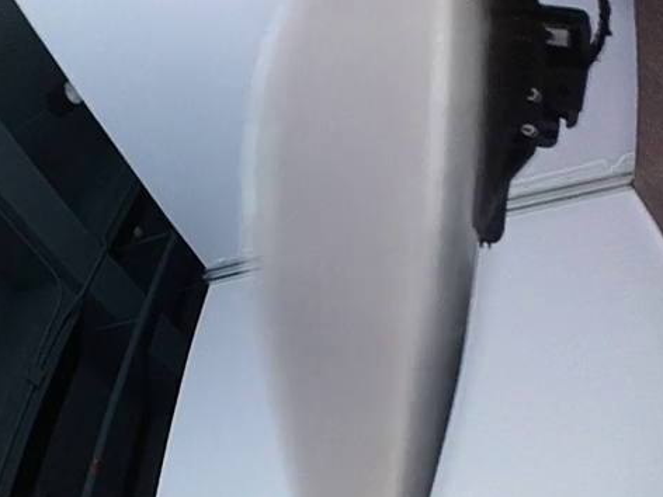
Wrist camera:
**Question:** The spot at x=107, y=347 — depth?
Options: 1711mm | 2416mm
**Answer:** 1711mm

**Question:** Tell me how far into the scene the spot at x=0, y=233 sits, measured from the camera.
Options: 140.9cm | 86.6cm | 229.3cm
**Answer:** 140.9cm

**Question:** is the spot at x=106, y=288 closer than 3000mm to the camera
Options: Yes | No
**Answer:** Yes

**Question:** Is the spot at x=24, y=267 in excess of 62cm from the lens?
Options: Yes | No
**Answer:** Yes

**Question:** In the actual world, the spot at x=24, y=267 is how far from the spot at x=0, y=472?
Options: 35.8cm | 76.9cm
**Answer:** 76.9cm

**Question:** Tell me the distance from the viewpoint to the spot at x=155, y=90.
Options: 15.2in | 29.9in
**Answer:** 29.9in

